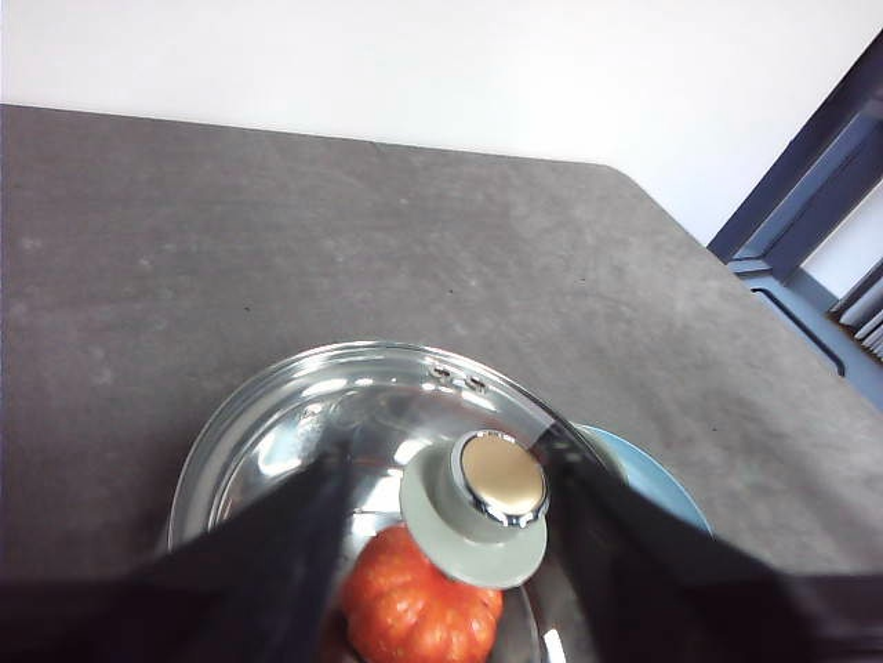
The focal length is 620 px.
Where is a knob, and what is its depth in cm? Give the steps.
Location: (490, 497)
Opposite edges: (474, 433), (474, 584)
Span in pixels = 584 - 433 = 151 px
True span ≈ 6.0 cm
Depth = focal length × true span / span in pixels = 620 × 6.0 / 151 = 24.6 cm
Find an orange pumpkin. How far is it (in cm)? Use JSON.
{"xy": [415, 608], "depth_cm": 29.6}
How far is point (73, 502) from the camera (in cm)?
37.1
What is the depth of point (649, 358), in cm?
74.4
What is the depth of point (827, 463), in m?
0.736
